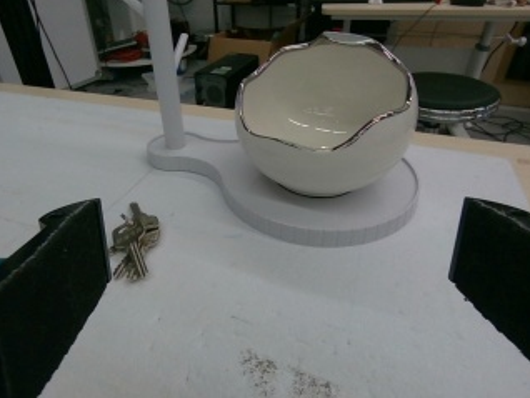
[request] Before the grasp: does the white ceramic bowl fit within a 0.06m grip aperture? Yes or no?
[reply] No
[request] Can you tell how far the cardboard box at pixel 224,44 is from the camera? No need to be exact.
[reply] About 2.62m
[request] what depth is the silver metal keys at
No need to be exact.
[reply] About 0.26m
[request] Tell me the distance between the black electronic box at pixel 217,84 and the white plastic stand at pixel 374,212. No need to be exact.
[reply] About 1.46m
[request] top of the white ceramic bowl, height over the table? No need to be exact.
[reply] About 0.12m
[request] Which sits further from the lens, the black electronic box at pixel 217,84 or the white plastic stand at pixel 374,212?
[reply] The black electronic box
